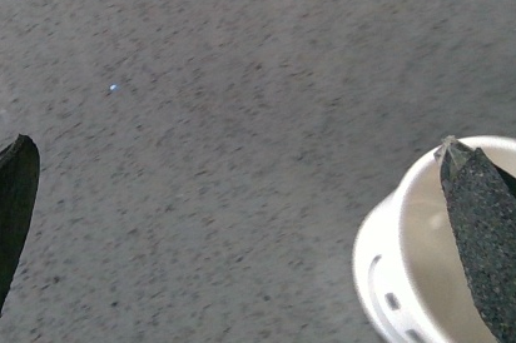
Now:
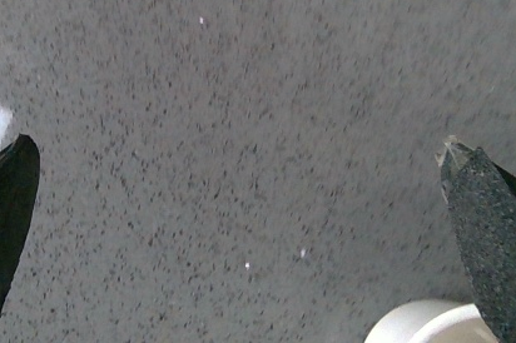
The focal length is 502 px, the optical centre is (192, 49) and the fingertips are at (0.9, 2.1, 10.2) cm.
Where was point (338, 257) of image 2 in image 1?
[337, 157]
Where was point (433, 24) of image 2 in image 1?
out of view
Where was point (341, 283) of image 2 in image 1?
[339, 179]
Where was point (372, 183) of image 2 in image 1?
[367, 96]
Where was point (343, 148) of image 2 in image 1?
[341, 67]
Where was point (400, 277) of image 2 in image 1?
[394, 175]
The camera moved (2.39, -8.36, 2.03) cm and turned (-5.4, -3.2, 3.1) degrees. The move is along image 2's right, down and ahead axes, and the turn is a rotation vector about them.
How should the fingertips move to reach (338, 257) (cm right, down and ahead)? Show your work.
Match in image 1: (337, 157)
Lens distortion: small
Corrected for the turn = (337, 157) rotated by (5.4, 3.2, -3.1) degrees = (370, 101)
Shift in y = 101 − 257 = -156 px
Pixels from centre = 101 − 49 = 52 px
Depth = (focal length × move down − pixels from centre × move ahead) / shift = (502 × (-8.36) − 52 × 2.03) / (-156) = (-4196.72 − 105.56) / (-156) = -4302.28 / (-156) = 27.6 cm
Right of the camera = (x − centre x) × depth / focal length = (338 − 192) × 27.6 / 502 = 8.0 cm
Down from the camera = (y − centre y) × depth / focal length = (257 − 49) × 27.6 / 502 = 11.4 cm
From the fingertips = (right, down, depth) − fingertips = (8.0, 11.4, 27.6) − (0.9, 2.1, 10.2) = (7.1, 9.3, 17.4) cm
If I closed now, would that point be between the fingertips? no
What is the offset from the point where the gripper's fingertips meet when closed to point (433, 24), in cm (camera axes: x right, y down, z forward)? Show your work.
Match in image 1: out of view, so can't triangulate
Depth ≈ 32.4 cm
Right of the camera ≈ 15.8 cm
Down from the camera ≈ -1.7 cm
From the fingertips = (right, down, depth) − fingertips = (15.8, -1.7, 32.4) − (0.9, 2.1, 10.2) = (14.9, -3.8, 22.2) cm
If I closed now, would that point be between the fingertips? no
